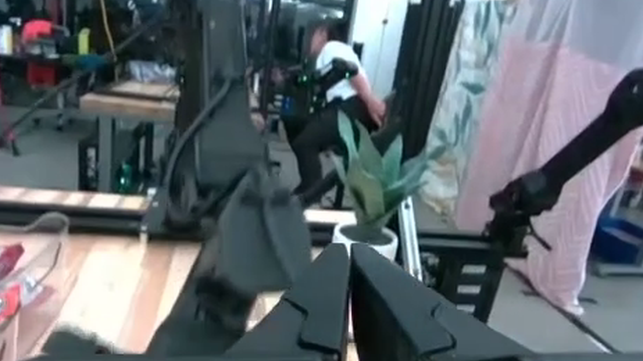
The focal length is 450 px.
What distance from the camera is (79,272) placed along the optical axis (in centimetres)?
60.3

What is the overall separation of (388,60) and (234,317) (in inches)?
206.65

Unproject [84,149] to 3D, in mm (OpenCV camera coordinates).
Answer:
(-1383, -181, 2559)

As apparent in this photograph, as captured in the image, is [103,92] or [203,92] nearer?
[203,92]

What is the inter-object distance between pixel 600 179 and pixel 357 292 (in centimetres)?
303.1

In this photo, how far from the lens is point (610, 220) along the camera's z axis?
3.916m

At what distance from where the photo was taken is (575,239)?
283.2cm

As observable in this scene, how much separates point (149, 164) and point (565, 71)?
8.991 feet

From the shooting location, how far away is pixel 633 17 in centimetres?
242.4

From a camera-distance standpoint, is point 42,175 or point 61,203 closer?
point 61,203

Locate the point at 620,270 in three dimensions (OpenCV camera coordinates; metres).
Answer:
(2.399, 0.722, 3.667)

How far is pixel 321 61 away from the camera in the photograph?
231.7cm

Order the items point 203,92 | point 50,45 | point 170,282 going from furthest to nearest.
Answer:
point 50,45 > point 170,282 > point 203,92

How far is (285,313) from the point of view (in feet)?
0.229

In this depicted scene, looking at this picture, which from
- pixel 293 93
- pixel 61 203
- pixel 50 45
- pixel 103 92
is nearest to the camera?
pixel 61 203

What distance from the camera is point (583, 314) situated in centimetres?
287.7

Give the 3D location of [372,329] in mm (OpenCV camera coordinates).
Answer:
(9, 27, 81)

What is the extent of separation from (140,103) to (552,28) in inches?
108.41

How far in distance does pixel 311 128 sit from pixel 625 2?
72.10 inches

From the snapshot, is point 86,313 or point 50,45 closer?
point 86,313

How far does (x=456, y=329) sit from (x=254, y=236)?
0.236m

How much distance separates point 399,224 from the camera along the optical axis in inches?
31.02

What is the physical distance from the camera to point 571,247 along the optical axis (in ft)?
9.377
